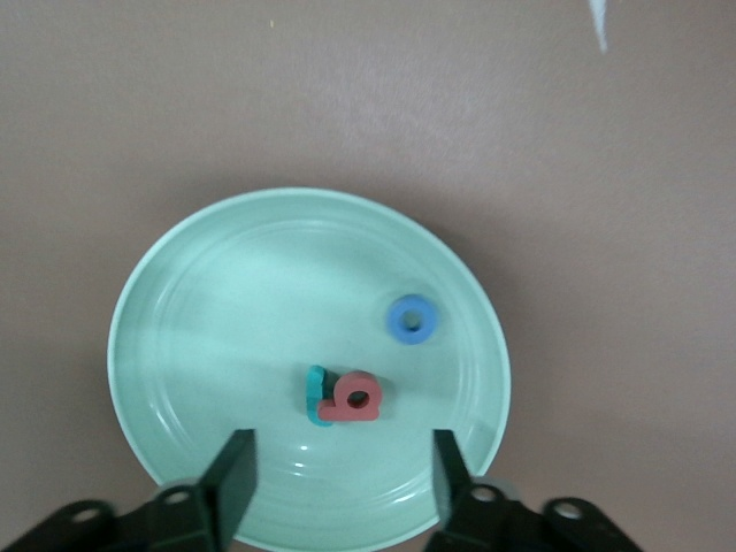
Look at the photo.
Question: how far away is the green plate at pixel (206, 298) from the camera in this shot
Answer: 8.8 inches

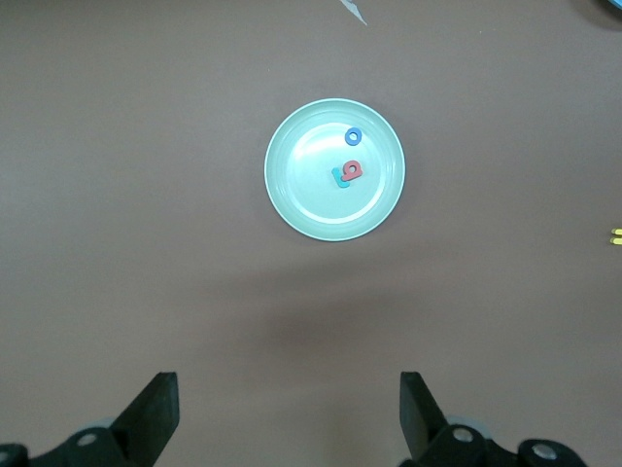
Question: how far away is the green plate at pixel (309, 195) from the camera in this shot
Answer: 21.8 inches

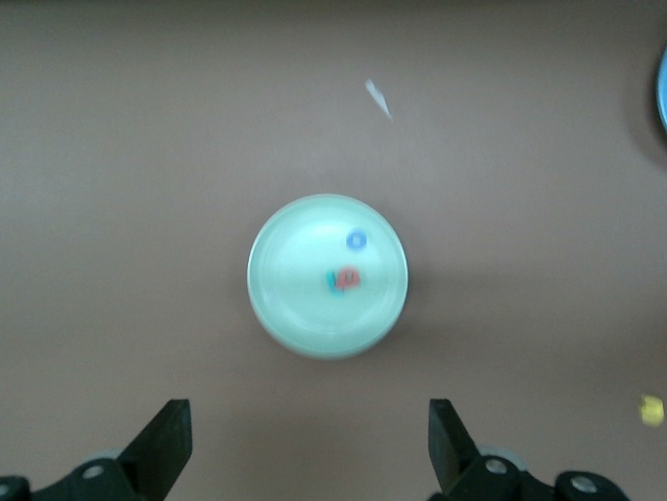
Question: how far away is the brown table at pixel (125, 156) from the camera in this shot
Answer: 20.5 inches

